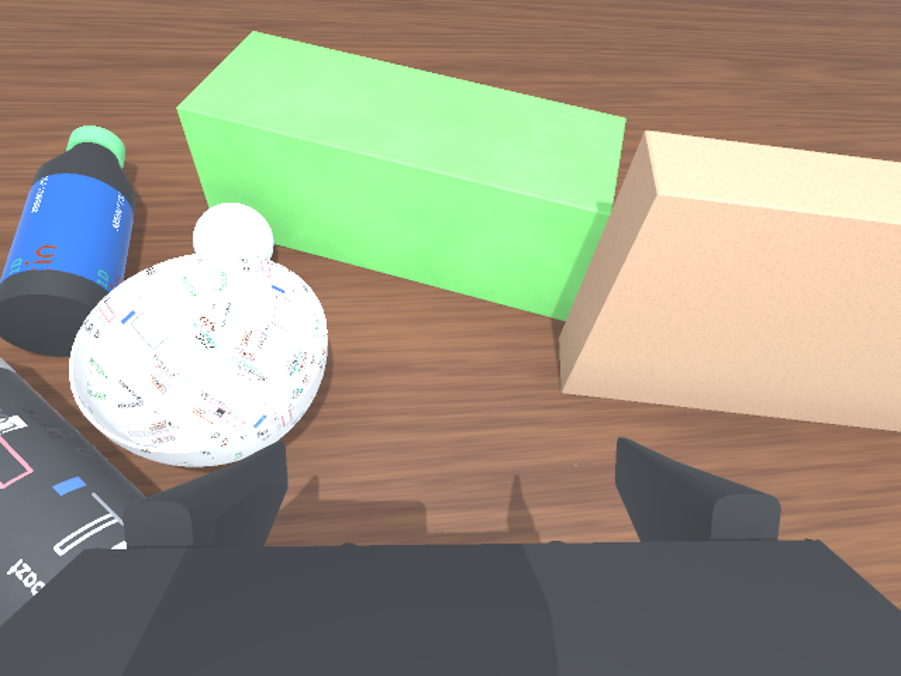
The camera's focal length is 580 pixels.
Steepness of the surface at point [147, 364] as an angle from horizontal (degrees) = 56
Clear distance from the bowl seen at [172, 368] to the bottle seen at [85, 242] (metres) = 0.013
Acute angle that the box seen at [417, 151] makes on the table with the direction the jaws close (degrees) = 16
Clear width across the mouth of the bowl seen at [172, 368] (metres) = 0.104
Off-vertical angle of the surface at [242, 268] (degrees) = 7
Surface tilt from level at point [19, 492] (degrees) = 12
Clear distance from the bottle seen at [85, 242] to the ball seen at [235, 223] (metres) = 0.035
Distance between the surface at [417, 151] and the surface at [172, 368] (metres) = 0.167
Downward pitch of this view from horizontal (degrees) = 54
